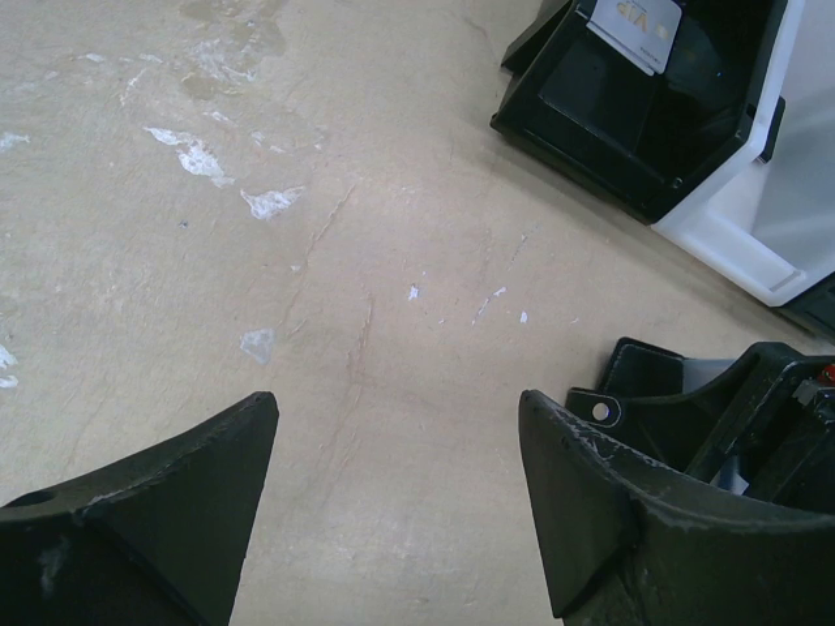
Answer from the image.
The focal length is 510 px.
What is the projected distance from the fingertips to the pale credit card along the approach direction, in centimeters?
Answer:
Estimated 28.5 cm.
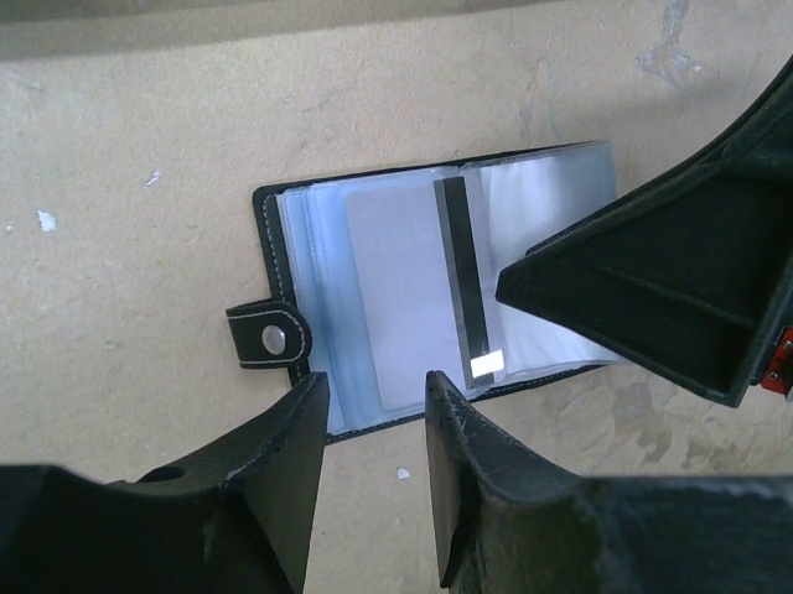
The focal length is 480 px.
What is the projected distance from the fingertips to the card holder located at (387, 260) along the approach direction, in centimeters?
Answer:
Estimated 5.4 cm.
